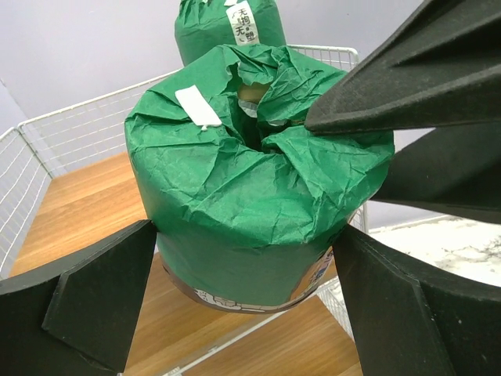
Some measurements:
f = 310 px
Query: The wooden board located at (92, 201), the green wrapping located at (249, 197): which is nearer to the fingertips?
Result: the green wrapping
